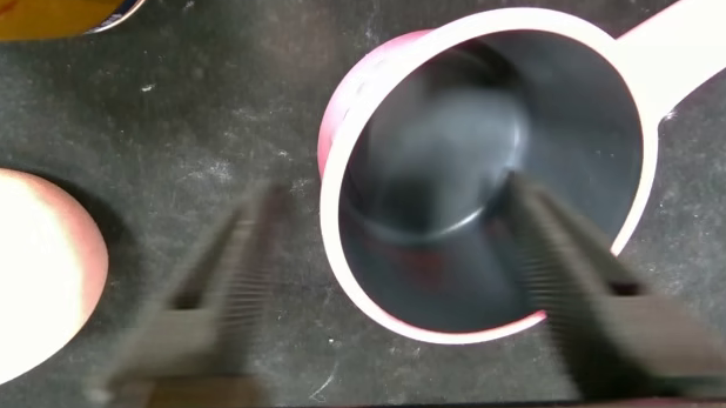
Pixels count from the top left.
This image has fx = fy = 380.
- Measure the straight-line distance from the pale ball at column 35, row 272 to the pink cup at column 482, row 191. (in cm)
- The distance from the pale ball at column 35, row 272 to the pink cup at column 482, row 191 is 15.0 cm.
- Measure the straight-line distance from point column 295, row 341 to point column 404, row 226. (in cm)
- The distance from point column 295, row 341 to point column 404, row 226 is 7.1 cm.
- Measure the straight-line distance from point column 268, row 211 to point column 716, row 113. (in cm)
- The distance from point column 268, row 211 to point column 716, row 113 is 18.8 cm.
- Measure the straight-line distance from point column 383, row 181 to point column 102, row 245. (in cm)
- The distance from point column 383, row 181 to point column 102, row 245 is 9.8 cm.
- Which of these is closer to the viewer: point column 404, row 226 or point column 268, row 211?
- Out of point column 404, row 226 and point column 268, row 211, closest to the camera is point column 268, row 211.
